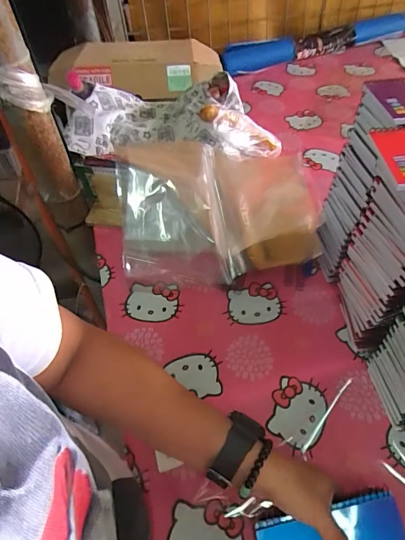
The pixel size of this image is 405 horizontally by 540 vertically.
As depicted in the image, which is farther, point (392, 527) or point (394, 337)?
point (394, 337)

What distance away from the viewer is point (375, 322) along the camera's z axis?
0.468 meters

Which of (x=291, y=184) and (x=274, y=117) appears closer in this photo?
(x=291, y=184)

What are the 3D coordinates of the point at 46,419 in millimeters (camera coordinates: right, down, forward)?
(-93, 91, 231)

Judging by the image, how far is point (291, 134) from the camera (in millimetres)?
855

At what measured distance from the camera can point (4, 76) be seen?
0.496 m

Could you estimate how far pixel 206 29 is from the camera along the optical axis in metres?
1.108

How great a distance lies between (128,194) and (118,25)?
63.4 cm

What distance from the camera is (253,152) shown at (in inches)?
30.77

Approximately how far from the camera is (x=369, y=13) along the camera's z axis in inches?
47.29

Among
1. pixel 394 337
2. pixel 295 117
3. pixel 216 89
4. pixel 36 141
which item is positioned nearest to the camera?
pixel 394 337

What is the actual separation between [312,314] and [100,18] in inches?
37.15

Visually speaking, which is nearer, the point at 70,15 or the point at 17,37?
the point at 17,37

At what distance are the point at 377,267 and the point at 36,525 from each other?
0.397 metres

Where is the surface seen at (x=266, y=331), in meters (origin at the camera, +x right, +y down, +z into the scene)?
(0.093, 0.090, 0.541)

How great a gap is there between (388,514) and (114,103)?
814 millimetres

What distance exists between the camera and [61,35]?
964 mm

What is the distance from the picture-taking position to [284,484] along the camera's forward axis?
0.323m

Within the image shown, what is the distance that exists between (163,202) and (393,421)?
45.3 centimetres

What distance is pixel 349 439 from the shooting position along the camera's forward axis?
0.437 metres

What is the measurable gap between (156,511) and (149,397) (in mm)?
165

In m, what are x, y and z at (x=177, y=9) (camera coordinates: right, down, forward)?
(-0.061, -0.663, 1.041)

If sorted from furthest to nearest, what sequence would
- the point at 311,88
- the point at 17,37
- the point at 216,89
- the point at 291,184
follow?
the point at 311,88 → the point at 216,89 → the point at 291,184 → the point at 17,37
